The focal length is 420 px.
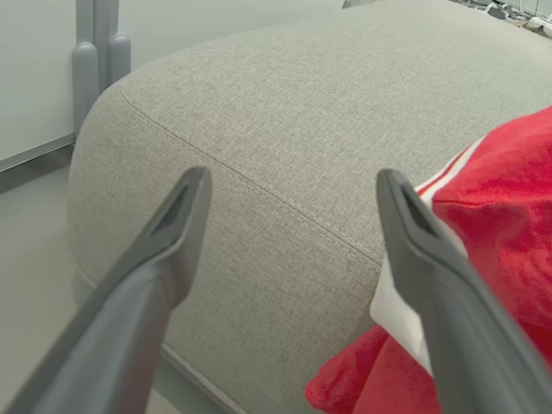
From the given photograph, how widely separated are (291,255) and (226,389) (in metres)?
0.171

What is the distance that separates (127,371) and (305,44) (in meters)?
0.460

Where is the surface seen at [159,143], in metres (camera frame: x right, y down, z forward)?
(-0.095, -0.053, 0.336)

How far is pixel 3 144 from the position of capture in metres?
0.579

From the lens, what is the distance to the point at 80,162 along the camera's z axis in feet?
1.266

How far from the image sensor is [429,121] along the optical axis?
1.263 feet

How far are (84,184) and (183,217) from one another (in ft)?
1.094

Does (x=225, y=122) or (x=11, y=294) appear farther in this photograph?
(x=11, y=294)

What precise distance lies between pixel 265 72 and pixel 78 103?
15.50 inches

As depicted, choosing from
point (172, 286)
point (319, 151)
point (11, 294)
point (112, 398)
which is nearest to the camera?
point (112, 398)

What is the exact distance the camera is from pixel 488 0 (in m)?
3.071

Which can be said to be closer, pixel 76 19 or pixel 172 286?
pixel 172 286

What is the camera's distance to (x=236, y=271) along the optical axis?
316mm

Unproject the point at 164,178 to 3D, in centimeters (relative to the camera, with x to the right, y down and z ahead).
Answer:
(-8.9, -2.3, 33.2)

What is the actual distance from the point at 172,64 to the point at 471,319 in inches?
14.95

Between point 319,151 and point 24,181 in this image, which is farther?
point 24,181

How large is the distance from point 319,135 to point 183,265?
26.6 cm

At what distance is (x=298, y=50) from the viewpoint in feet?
1.463

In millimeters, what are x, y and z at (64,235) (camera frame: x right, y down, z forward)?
(-312, 41, 618)

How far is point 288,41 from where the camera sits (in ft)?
1.520

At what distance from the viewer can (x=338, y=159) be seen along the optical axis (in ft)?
1.061

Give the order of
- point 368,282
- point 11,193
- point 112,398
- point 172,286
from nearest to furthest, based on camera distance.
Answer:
point 112,398 → point 172,286 → point 368,282 → point 11,193

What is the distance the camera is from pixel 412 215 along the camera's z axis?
9.0cm
